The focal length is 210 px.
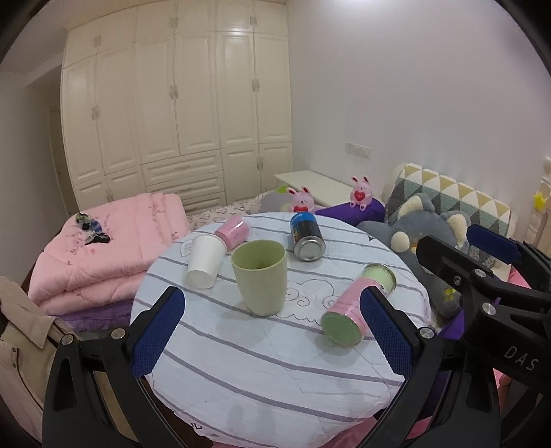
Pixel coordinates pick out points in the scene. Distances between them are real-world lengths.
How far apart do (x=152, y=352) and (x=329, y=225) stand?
52.9 centimetres

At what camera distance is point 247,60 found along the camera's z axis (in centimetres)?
160.0

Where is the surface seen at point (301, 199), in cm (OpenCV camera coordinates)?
(11.8, -11.1, 83.1)

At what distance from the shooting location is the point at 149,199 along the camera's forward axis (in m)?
1.32

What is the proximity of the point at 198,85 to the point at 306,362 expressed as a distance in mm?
2097

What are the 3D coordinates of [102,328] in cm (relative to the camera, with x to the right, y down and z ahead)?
(-82.0, 49.3, 69.8)

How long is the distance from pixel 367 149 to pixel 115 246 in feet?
5.27

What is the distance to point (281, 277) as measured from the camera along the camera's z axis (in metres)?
0.28

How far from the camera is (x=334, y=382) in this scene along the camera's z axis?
201mm

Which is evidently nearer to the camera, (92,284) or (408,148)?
(92,284)

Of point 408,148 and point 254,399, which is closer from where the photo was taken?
point 254,399

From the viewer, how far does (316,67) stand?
1.45 meters

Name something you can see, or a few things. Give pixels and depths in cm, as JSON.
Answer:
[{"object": "pink-and-green can", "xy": [354, 305], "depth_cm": 24.3}, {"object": "round table", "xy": [262, 372], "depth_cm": 22.3}, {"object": "pink cup", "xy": [234, 232], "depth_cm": 46.0}, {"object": "blue can", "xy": [307, 236], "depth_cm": 40.7}, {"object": "light green cup", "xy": [261, 277], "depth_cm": 26.6}, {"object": "white paper cup", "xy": [204, 260], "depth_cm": 35.7}]

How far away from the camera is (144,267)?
0.74 metres

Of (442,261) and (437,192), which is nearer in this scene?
(442,261)

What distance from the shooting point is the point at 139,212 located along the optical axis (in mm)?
1105

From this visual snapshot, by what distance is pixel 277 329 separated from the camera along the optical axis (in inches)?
11.27

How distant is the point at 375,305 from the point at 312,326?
0.738ft
